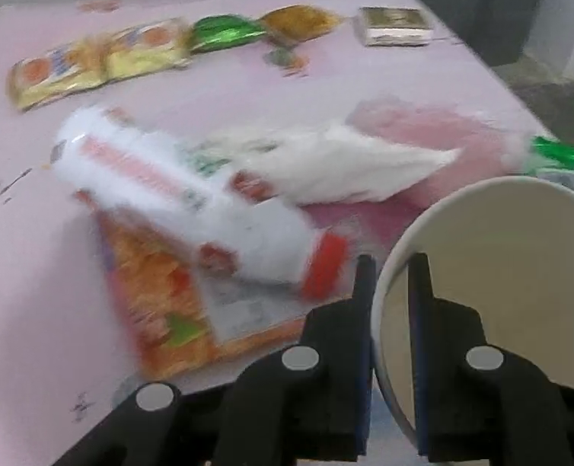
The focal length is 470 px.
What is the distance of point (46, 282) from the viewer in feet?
0.951

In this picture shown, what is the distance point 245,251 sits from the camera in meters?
0.261

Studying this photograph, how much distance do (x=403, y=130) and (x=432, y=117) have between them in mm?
32

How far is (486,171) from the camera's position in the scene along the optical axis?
0.311 metres

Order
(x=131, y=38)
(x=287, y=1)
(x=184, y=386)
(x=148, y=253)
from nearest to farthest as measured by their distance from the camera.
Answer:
(x=184, y=386) < (x=148, y=253) < (x=131, y=38) < (x=287, y=1)

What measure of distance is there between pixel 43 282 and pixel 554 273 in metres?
0.298

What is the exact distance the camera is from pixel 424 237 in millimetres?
108

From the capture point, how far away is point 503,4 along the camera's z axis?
3.599 feet

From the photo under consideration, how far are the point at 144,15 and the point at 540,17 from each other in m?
1.356

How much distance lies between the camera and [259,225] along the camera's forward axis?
260 mm

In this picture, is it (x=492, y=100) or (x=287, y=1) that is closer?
(x=492, y=100)

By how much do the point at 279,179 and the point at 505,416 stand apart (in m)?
0.252

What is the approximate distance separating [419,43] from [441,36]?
0.180ft

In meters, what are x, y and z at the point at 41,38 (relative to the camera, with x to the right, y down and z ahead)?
(-0.316, -0.216, 0.485)

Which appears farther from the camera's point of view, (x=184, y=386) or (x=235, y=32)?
(x=235, y=32)

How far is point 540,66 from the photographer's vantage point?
4.420 ft

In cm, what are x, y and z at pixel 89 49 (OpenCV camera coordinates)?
(-21.1, -17.4, 42.4)

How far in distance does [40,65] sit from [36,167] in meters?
0.131

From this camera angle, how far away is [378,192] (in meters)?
0.294

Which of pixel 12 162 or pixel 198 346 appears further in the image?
pixel 12 162

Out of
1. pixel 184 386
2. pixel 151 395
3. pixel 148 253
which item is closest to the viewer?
pixel 151 395

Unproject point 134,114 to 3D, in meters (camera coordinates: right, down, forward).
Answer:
(-0.141, -0.099, 0.397)

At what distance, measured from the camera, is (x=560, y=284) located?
0.389ft
